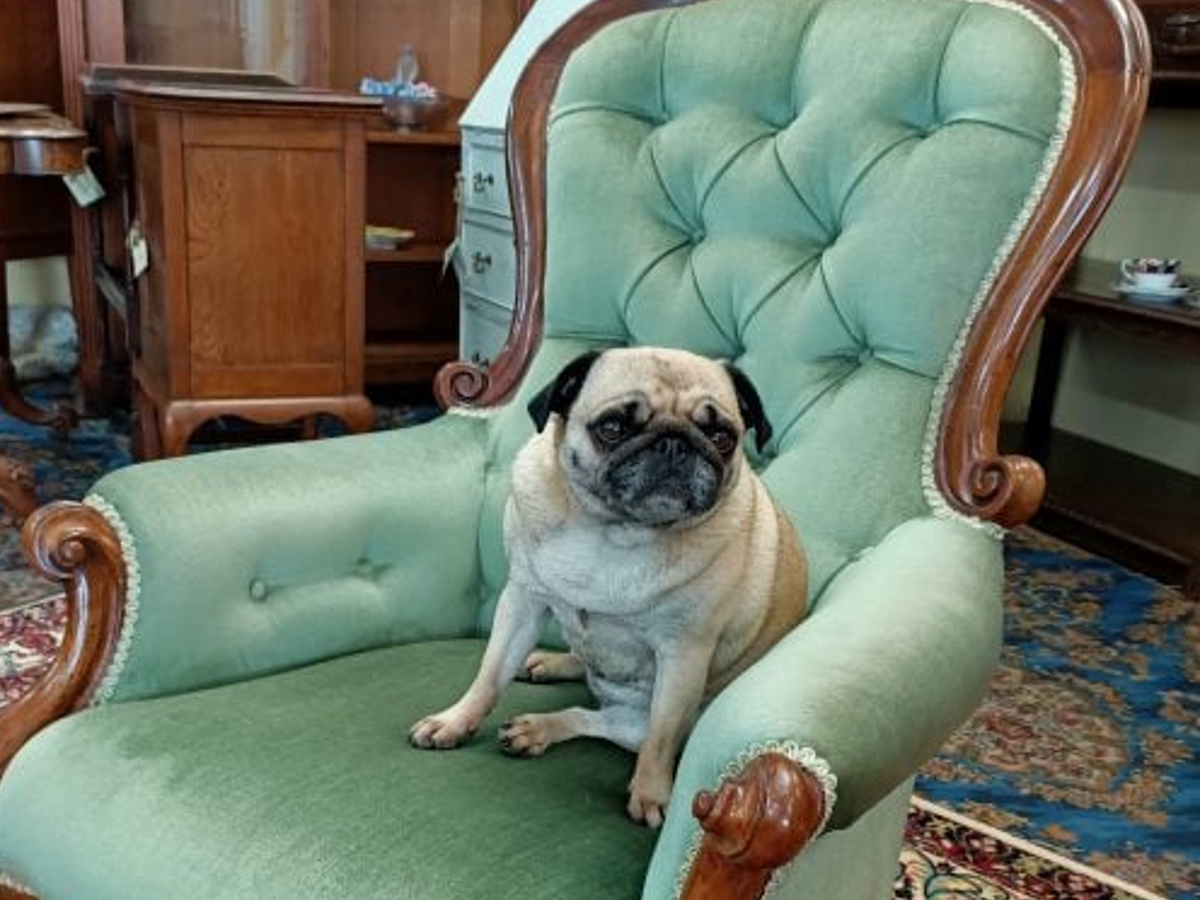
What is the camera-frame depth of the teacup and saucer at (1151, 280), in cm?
338.5
